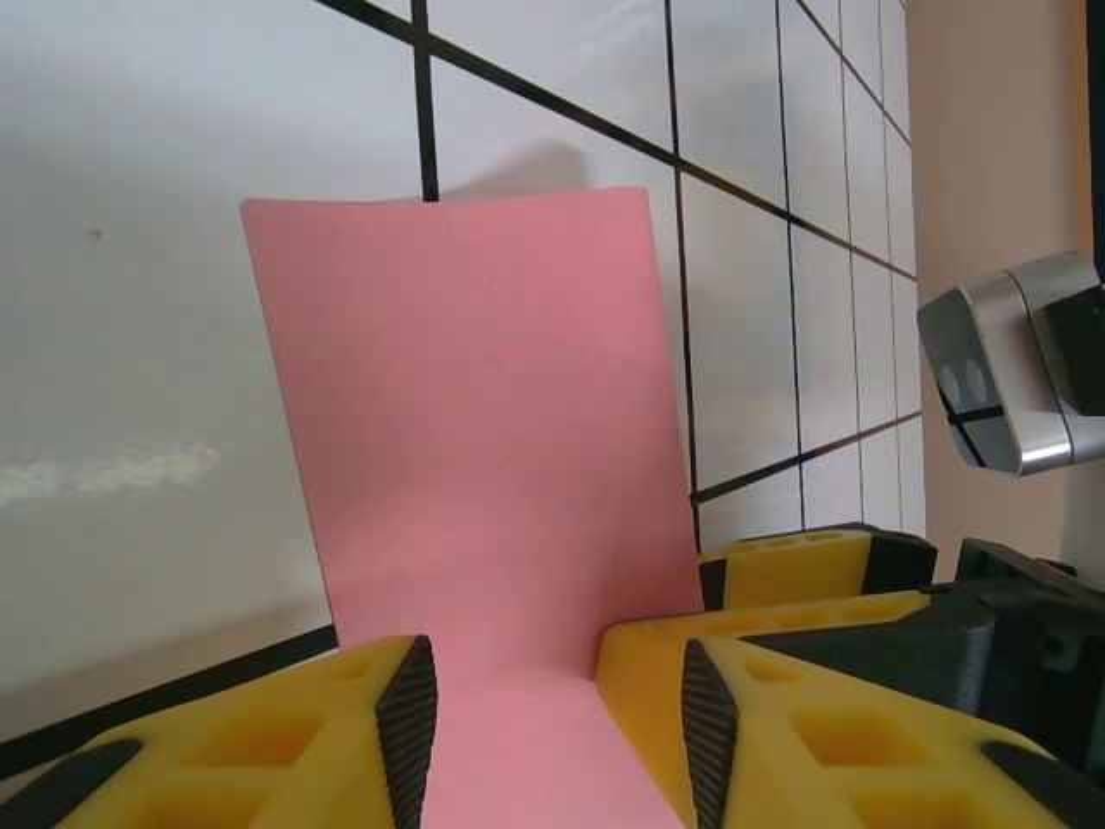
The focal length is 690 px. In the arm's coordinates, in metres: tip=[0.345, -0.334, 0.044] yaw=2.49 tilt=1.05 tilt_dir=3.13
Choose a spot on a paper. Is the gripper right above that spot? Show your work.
Paper: at (473, 370)
Spot straight below the gripper: (393, 633)
Error right in the image ≈ 0.016 m
Error up in the image ≈ 0.046 m
Image right, in the arm's axes = (cos(yaw), sin(yaw)) = (cos(2.49), sin(2.49)) = (-0.795, 0.606)
Image up, in the arm's axes = (-sin(yaw), cos(yaw)) = (-0.606, -0.795)
Move = error right · image right + error up · image up = 0.016 · (-0.795, 0.606) + 0.046 · (-0.606, -0.795) = (-0.041, -0.027) m
Target = tip + move = (0.345, -0.334) + (-0.041, -0.027) = (0.304, -0.361) m
Distance to move = √((-0.041)² + (-0.027)²) = 0.049 m
Lined up (within 0.02 m)? 0.049 ≥ 0.02, so no
